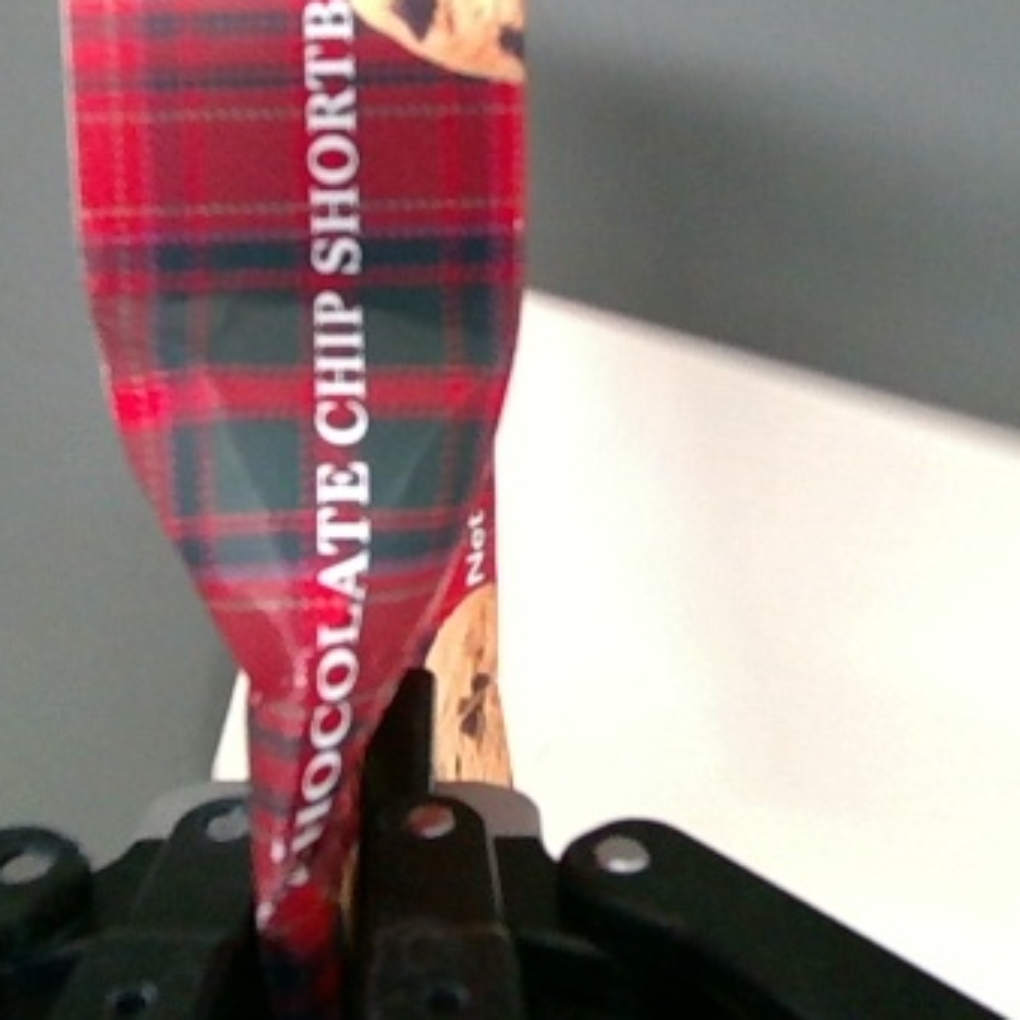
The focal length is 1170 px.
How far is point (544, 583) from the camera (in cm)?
42.9
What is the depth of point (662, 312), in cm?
38.4
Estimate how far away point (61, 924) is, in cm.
10.5
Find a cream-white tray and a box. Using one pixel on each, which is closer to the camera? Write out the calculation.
Cream-white tray: at (906, 659), depth ≈ 42.1 cm
Box: at (306, 291), depth ≈ 10.1 cm
Depths: 10.1 < 42.1
Answer: box
